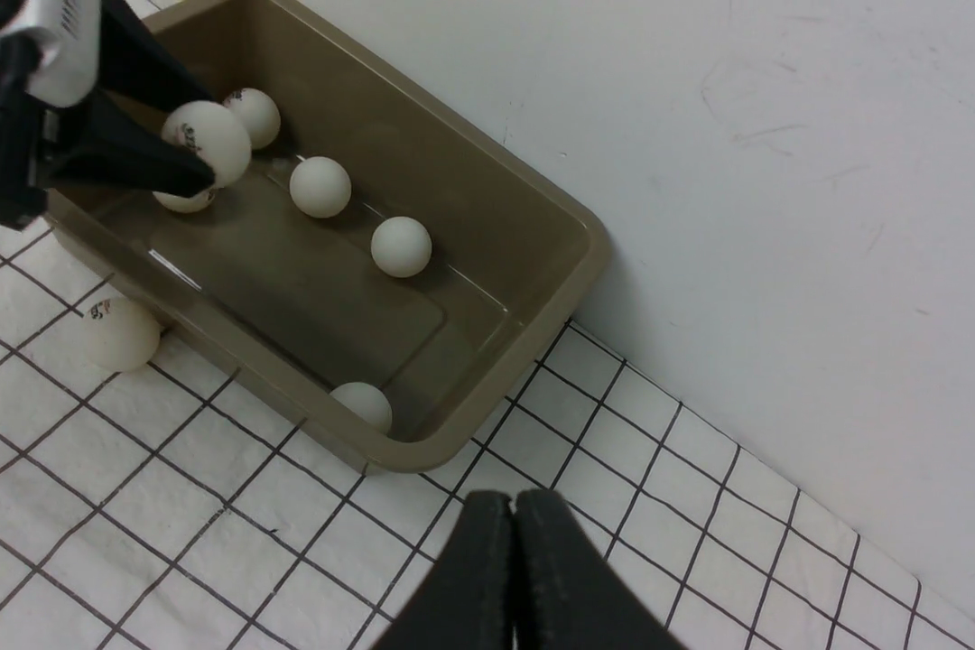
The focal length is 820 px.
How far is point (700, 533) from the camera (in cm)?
51.4
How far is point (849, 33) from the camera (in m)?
0.374
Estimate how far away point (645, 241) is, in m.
0.507
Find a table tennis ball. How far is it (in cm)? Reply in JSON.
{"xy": [319, 183], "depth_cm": 53.5}
